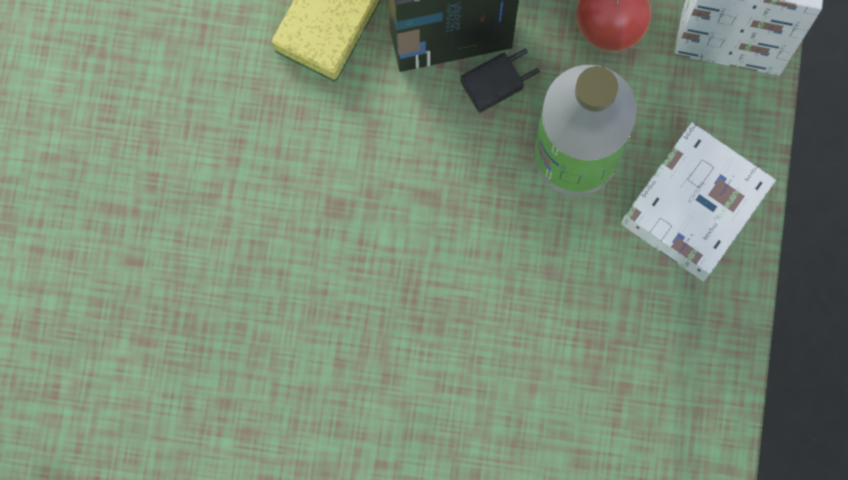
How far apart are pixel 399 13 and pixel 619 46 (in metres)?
0.209

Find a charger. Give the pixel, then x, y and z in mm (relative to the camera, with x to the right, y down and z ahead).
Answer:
[494, 80], at (57, -129, 1483)

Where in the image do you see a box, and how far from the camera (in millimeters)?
[697,201], 1447 millimeters

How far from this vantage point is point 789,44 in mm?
1427

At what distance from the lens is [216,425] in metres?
1.447

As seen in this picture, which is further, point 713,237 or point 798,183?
point 798,183

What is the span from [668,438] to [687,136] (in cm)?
23.9

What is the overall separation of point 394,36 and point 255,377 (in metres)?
0.292

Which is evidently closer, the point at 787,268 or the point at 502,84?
the point at 502,84

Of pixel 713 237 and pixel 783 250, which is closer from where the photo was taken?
pixel 713 237

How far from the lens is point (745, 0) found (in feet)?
4.447

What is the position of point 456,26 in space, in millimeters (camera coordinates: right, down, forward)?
(25, -165, 1421)

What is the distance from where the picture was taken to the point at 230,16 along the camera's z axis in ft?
4.974

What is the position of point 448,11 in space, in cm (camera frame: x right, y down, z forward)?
(1.8, -17.2, 138.2)

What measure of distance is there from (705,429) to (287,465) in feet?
1.081

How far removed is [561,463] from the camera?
4.723ft

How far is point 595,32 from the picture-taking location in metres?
1.468

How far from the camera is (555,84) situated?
4.454 ft

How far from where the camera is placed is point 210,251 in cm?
147.5
